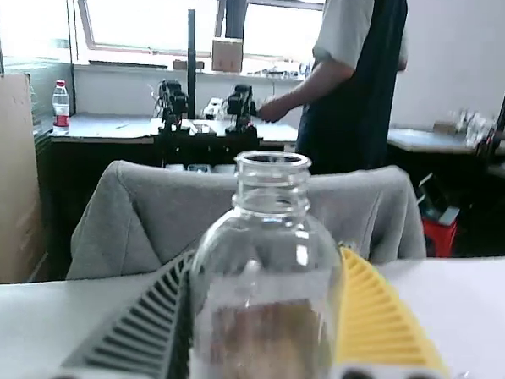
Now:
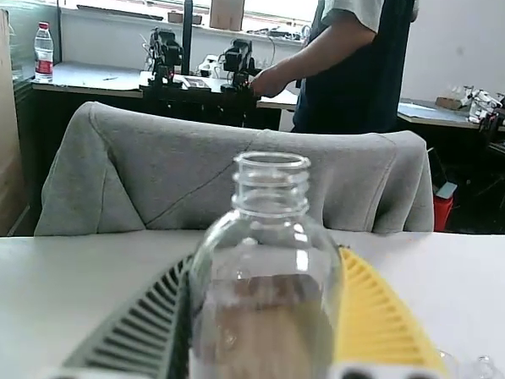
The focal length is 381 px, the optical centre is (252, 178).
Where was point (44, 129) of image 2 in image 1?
[61, 177]
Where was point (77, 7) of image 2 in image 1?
[89, 62]
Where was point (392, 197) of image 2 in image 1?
[382, 229]
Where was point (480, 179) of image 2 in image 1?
[483, 202]
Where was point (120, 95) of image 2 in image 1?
[132, 142]
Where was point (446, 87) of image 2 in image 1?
[442, 112]
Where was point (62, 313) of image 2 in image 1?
hidden
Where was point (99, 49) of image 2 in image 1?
[110, 99]
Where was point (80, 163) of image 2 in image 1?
[108, 215]
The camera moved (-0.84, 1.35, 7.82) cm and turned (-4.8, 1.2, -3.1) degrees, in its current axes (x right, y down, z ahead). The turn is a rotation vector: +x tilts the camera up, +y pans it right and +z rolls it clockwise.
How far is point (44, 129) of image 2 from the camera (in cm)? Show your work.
Match in image 1: (61, 177)
Lens distortion: small
With the camera's turn undone = (61, 177) rotated by (4.8, -1.2, 3.1) degrees = (51, 134)
Parallax in x = 51 - 44 = 7 px, too small to triangulate
Estimated depth ≈ 176.3 cm
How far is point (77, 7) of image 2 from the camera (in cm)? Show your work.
Match in image 1: (89, 62)
Lens distortion: small
With the camera's turn undone = (89, 62) rotated by (4.8, -1.2, 3.1) degrees = (82, 16)
Parallax in y = 16 - 7 = 9 px, too small to triangulate
Estimated depth ≈ 229.1 cm
